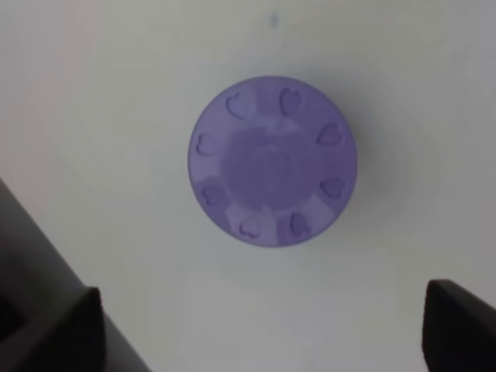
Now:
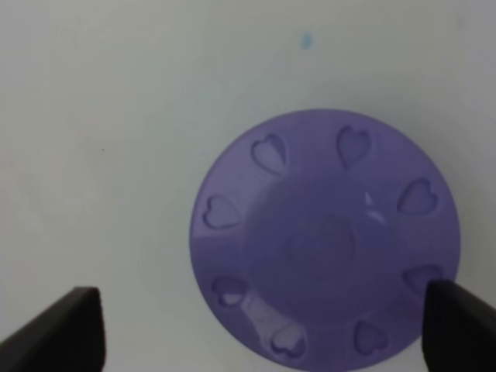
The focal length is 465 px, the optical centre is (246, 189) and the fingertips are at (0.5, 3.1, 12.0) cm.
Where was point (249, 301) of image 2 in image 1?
[225, 201]
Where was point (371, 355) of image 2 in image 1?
[301, 235]
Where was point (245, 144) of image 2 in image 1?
[222, 99]
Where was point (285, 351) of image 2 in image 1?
[248, 234]
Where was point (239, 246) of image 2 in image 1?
[218, 165]
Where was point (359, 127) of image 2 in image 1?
[294, 88]
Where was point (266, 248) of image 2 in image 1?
[236, 167]
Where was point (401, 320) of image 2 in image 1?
[319, 213]
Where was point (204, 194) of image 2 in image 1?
[197, 133]
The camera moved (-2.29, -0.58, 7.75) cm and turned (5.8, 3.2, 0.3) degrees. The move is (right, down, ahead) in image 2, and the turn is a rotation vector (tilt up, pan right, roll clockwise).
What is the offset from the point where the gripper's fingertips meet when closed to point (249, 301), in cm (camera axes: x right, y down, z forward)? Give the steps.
Same point in image 1: (225, 201)
Lens distortion: small
Corrected for the turn = (225, 201) rotated by (-5.8, -3.2, -0.3) degrees = (199, 249)
Parallax in y = 249 - 301 = -52 px
Pixels from centre = 249 - 189 = 60 px
Depth = (focal length * move down - pixels from centre * move ahead) / parallax = (465 * (-0.58) - 60 * 7.75) / (-52) = (-269.7 - 465) / (-52) = -734.7 / (-52) = 14.1 cm
Right of the camera = (x - centre x) * depth / focal length = (249 - 246) * 14.1 / 465 = 0.1 cm
Down from the camera = (y - centre y) * depth / focal length = (301 - 189) * 14.1 / 465 = 3.4 cm
From the fingertips = (right, down, depth) - fingertips = (0.1, 3.4, 14.1) - (0.5, 3.1, 12.0) = (-0.4, 0.3, 2.1) cm
Between the fingers? no
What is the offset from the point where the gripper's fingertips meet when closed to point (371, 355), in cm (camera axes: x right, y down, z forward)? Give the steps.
Same point in image 1: (301, 235)
Lens distortion: small
Corrected for the turn = (301, 235) rotated by (-5.8, -3.2, -0.3) degrees = (276, 283)
Parallax in x = 276 - 371 = -95 px
Pixels from centre = 276 - 246 = 30 px
Depth = (focal length * move right - pixels from centre * move ahead) / parallax = (465 * (-2.29) - 30 * 7.75) / (-95) = (-1064.85 - 232.5) / (-95) = -1297.35 / (-95) = 13.7 cm
Right of the camera = (x - centre x) * depth / focal length = (371 - 246) * 13.7 / 465 = 3.7 cm
Down from the camera = (y - centre y) * depth / focal length = (355 - 189) * 13.7 / 465 = 4.9 cm
From the fingertips = (right, down, depth) - fingertips = (3.7, 4.9, 13.7) - (0.5, 3.1, 12.0) = (3.2, 1.8, 1.7) cm
Between the fingers? no
